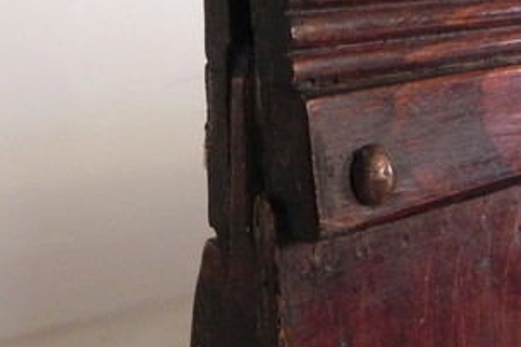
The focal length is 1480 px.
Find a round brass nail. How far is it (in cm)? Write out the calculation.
Location: (372, 176)
Edge pixels: (370, 145), (375, 205)
Size in the image = √((375 - 370)² + (205 - 145)²) = 60 px
Actual size ≈ 1.1 cm
Depth = focal length · actual size / size in the image = 1480 · 1.1 / 60 = 27.1 cm
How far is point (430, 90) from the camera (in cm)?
28.1
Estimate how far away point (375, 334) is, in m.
0.281
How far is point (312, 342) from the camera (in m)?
0.272
